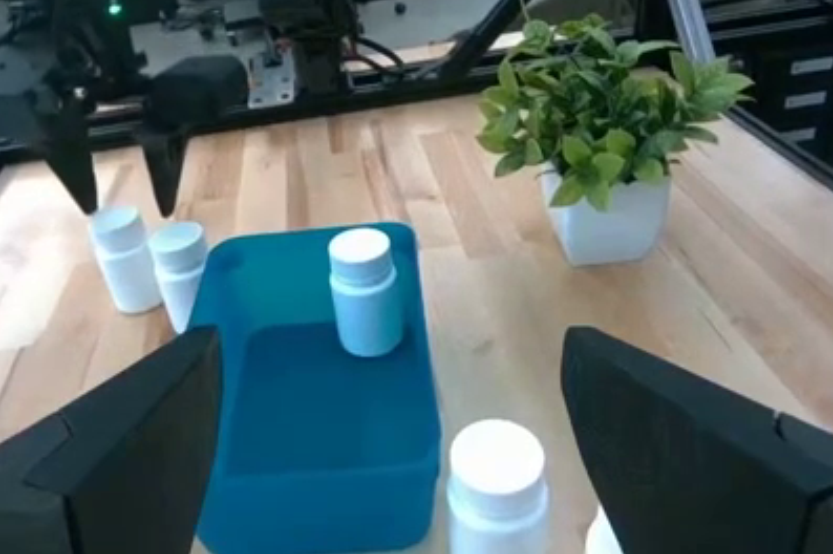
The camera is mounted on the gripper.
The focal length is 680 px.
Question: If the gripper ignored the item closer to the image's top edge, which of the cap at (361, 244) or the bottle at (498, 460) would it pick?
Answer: the bottle

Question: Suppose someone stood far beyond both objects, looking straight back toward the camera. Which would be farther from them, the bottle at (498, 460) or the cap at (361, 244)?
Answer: the bottle

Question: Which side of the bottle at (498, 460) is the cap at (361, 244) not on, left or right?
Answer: right

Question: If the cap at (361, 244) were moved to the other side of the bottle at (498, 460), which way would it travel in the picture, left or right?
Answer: right

